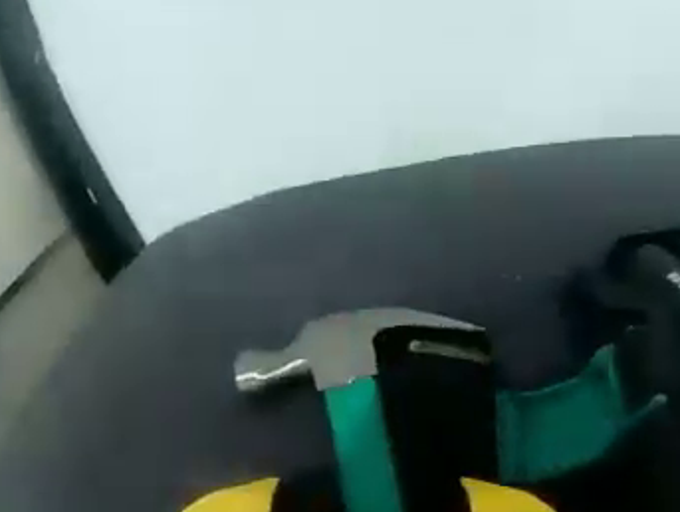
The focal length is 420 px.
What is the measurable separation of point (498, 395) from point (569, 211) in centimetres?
14.5

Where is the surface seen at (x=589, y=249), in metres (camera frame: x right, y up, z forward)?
(0.125, 0.006, 0.185)

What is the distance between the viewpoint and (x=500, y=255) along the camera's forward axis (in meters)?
0.208

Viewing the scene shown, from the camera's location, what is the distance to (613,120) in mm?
292

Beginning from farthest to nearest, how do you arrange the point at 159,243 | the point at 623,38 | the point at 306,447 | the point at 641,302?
the point at 159,243, the point at 623,38, the point at 306,447, the point at 641,302

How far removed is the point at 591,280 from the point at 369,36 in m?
0.263

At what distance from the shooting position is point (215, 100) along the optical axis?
35.9 cm

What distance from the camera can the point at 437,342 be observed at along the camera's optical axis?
0.144 m

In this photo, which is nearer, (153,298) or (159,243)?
(153,298)

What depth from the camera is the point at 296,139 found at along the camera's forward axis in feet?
1.215

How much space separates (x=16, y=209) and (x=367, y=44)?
15.59 inches

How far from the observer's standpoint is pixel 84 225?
42.5 centimetres

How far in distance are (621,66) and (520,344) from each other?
10.86 inches

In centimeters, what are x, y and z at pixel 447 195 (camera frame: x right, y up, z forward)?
(7.5, 4.3, 28.7)

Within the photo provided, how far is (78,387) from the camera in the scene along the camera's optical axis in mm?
244

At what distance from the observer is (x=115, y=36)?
0.331 m

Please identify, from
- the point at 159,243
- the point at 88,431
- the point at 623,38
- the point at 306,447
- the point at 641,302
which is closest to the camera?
the point at 641,302

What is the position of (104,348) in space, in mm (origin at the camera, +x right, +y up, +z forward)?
(-180, -66, 277)

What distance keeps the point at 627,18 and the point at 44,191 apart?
595mm

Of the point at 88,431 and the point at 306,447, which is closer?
the point at 306,447

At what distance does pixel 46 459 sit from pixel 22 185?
1.044 ft

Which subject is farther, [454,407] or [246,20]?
[246,20]

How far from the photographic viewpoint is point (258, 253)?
12.07 inches
